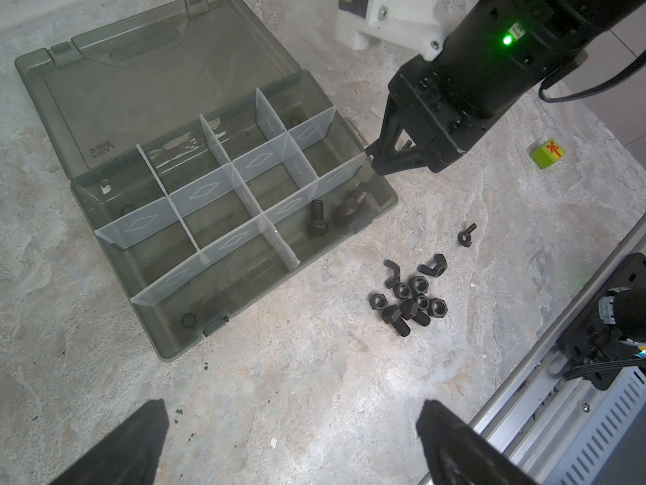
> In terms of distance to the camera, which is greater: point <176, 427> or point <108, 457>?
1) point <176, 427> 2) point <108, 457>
1
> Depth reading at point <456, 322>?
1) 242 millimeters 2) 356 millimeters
2
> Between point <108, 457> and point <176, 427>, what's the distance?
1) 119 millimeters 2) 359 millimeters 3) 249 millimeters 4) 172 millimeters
3
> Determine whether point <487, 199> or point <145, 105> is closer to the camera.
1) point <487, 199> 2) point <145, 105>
2
